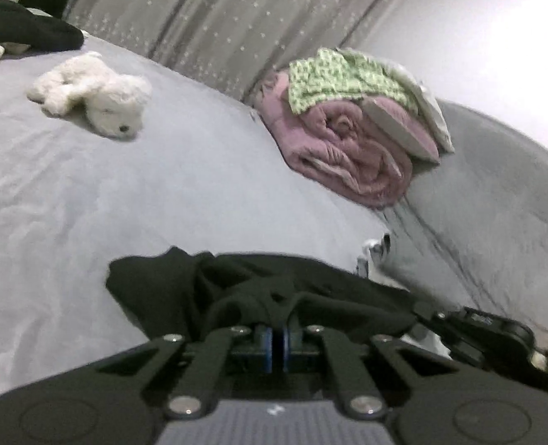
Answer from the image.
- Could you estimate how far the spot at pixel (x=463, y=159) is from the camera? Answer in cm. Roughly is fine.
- about 105 cm
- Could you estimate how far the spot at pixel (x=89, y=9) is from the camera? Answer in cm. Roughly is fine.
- about 163 cm
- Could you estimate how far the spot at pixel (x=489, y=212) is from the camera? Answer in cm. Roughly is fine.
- about 86 cm
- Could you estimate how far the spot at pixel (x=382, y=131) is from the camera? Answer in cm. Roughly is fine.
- about 105 cm
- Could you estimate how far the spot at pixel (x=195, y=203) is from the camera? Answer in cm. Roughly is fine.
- about 51 cm
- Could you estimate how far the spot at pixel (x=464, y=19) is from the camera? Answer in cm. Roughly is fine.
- about 135 cm
